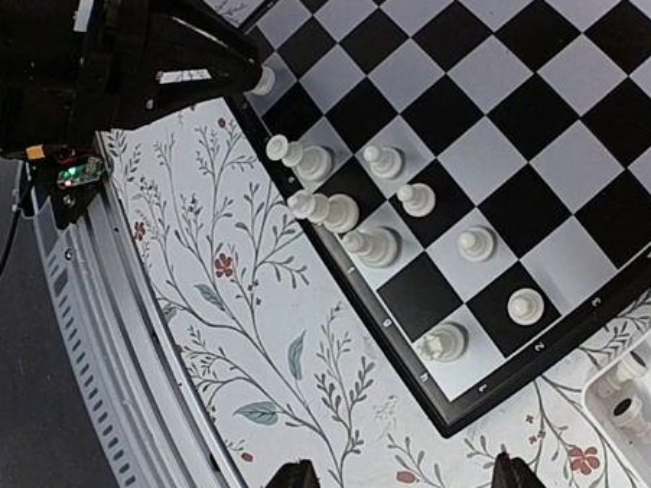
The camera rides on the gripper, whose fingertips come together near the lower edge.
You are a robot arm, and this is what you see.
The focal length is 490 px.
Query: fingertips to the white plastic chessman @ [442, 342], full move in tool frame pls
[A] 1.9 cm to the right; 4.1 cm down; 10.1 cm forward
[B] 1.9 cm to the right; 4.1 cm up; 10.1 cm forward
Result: [A]
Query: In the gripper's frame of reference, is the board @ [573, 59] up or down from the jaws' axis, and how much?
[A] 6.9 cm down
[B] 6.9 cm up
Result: [B]
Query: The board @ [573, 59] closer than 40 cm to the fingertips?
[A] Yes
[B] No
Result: [A]
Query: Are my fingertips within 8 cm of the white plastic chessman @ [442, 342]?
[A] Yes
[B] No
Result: [B]
